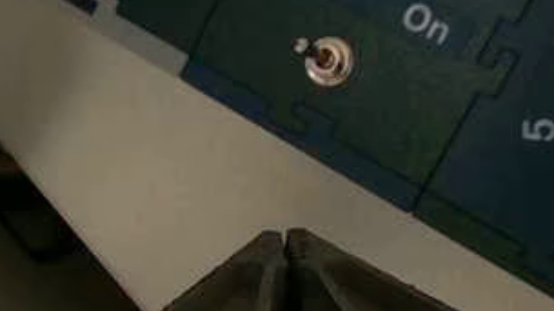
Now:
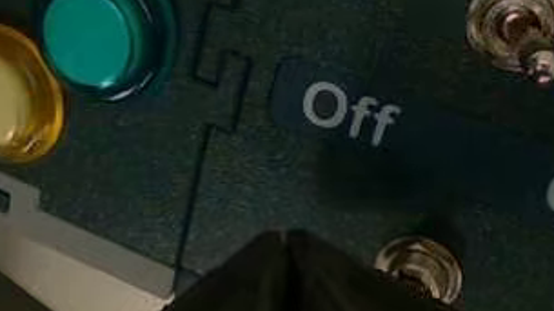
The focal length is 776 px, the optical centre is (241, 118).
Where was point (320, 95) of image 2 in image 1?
out of view
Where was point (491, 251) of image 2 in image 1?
[370, 49]
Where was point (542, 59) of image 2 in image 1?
out of view
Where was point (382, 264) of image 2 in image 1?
[311, 51]
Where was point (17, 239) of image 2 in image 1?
[40, 127]
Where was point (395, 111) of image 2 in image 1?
out of view
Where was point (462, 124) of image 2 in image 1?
out of view
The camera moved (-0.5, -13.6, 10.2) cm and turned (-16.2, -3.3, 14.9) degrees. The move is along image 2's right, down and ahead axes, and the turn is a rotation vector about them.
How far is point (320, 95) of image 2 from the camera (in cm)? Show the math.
Same point in image 1: out of view, so can't triangulate
Estimated depth ~ 15.0 cm
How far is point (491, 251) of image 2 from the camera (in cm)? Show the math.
Same point in image 1: (370, 49)
Lens distortion: small
Corrected for the turn = (370, 49) rotated by (16.2, 3.3, -14.9) degrees = (373, -225)
Shift in y = -225 - 251 = -476 px
Pixels from centre = -225 - 118 = -343 px
Depth = (focal length * move down - pixels from centre * move ahead) / shift = (776 * (-13.6) - (-343) * 10.2) / (-476) = (-10553.6 - (-3498.6)) / (-476) = -7055 / (-476) = 14.8 cm
